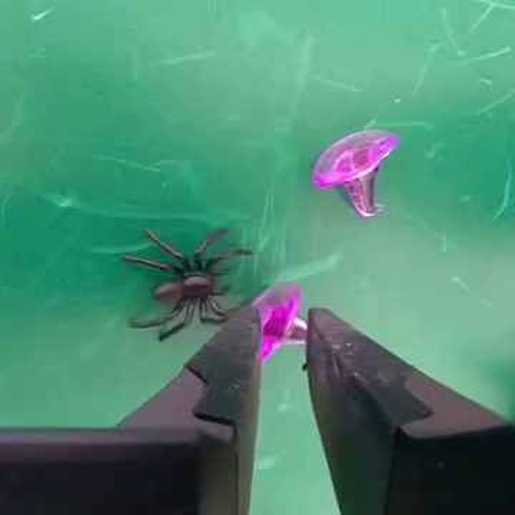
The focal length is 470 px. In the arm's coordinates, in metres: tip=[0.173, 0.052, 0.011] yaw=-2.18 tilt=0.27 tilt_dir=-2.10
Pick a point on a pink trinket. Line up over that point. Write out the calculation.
Pink trinket: pixel (279, 306)
Where the gripper would land: (268, 299)
Offset right in the picture ≈ 0.003 m
Offset up in the picture ≈ -0.002 m
Picture right, in the arm's axes = (cos(yaw), sin(yaw)) = (cos(-2.18), sin(-2.18)) = (-0.572, -0.820)
Picture up, in the arm's axes = (-sin(yaw), cos(yaw)) = (0.820, -0.572)
Move = offset right × picture right + offset up × picture up = 0.003 × (-0.572, -0.820) + (-0.002) × (0.820, -0.572) = (-0.003, -0.001) m
Target = tip + move = (0.173, 0.052) + (-0.003, -0.001) = (0.170, 0.051) m
Distance to move = √((-0.003)² + (-0.001)²) = 0.003 m
Lined up before moving (within 0.02 m)? 0.003 < 0.02, so yes
